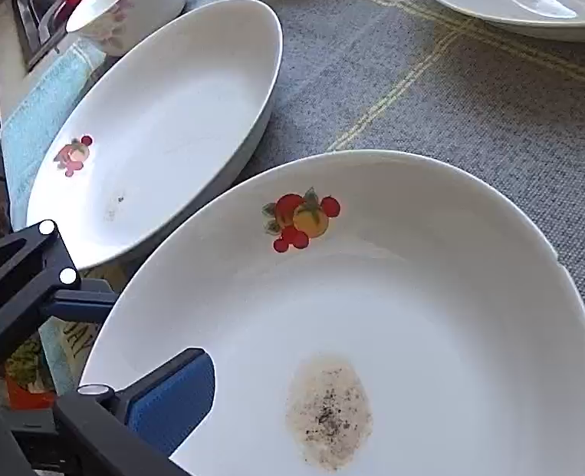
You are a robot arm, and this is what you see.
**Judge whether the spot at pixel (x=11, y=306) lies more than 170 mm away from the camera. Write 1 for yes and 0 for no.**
1

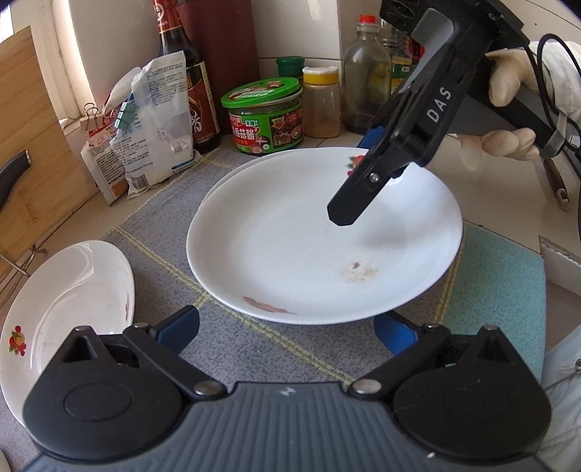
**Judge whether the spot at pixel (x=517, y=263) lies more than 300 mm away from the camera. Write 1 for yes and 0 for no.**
0

